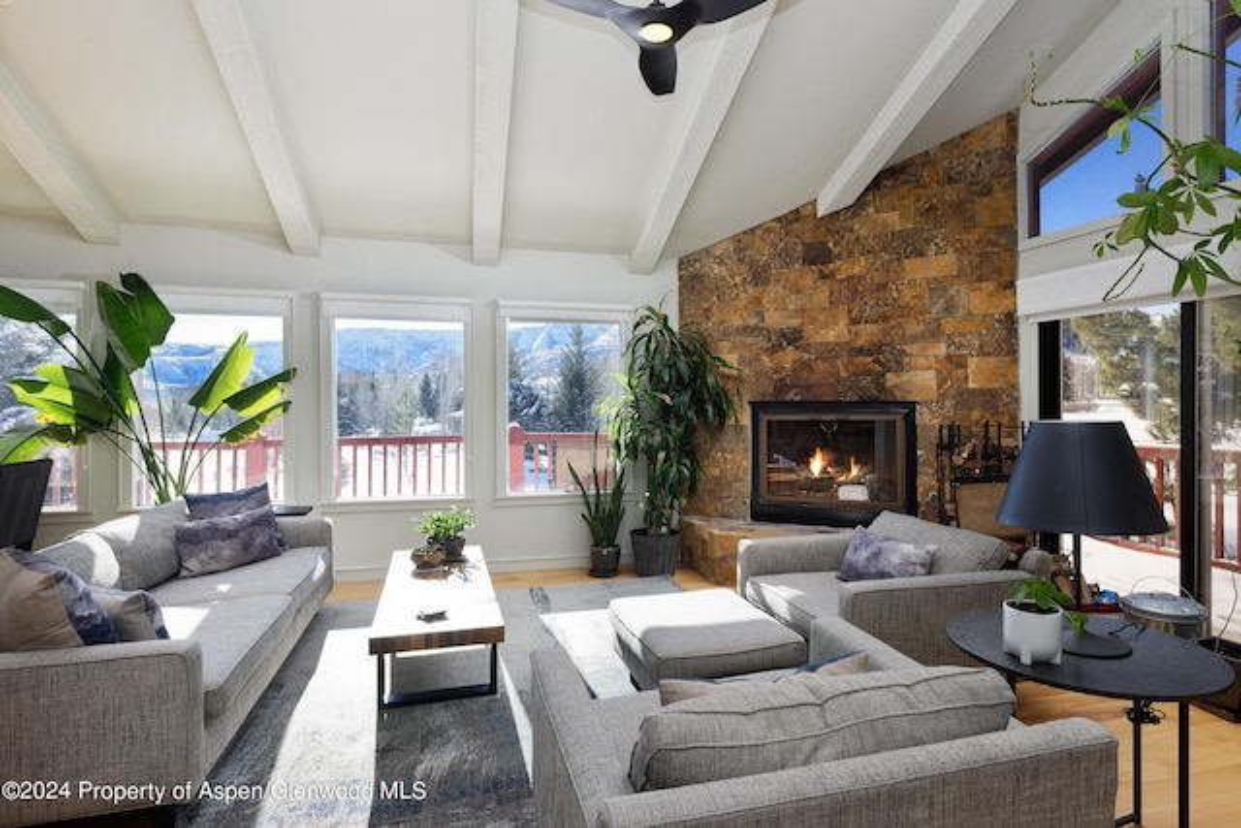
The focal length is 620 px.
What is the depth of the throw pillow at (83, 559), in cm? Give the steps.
Opposite edges: (47, 547), (117, 586)
Actual size ≈ 33.6 cm
Size in pixels = √((117 − 47)² + (586 − 547)²) = 80 px
Depth = focal length × actual size / size in pixels = 620 × 33.6 / 80 = 260.4 cm
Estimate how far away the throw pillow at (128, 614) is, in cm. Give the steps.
Opposite edges: (89, 587), (168, 638)
Actual size ≈ 30.4 cm
Size in pixels = √((168 − 89)² + (638 − 587)²) = 94 px
Depth = focal length × actual size / size in pixels = 620 × 30.4 / 94 = 200.5 cm
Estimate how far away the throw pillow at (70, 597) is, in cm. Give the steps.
Opposite edges: (0, 631), (116, 631)
Actual size ≈ 35.7 cm
Size in pixels = 116 − 0 = 116 px
Depth = focal length × actual size / size in pixels = 620 × 35.7 / 116 = 190.8 cm
